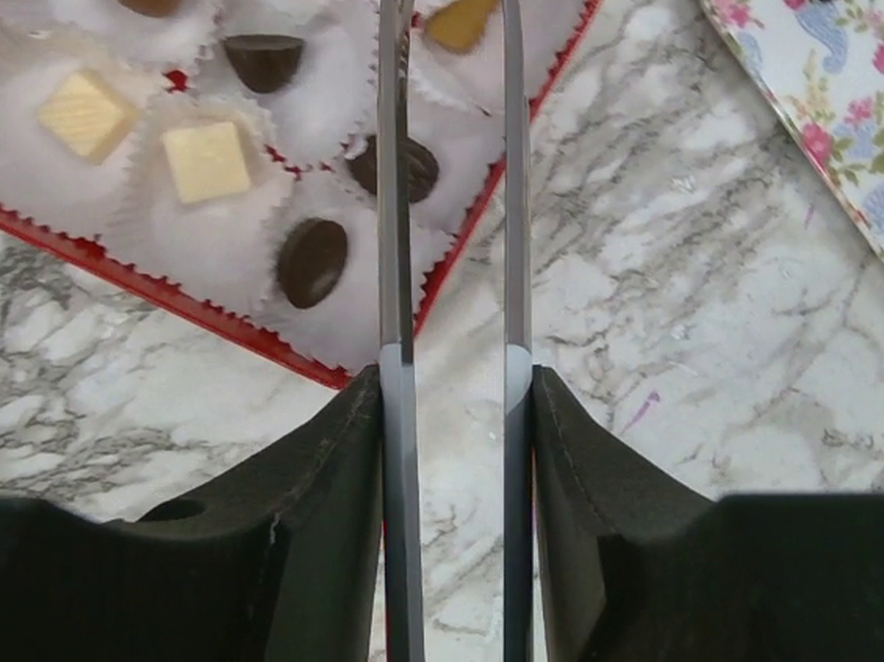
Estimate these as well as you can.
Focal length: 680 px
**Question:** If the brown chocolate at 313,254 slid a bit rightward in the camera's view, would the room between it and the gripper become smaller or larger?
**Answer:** Smaller.

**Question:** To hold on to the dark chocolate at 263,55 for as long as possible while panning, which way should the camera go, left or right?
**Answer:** Left.

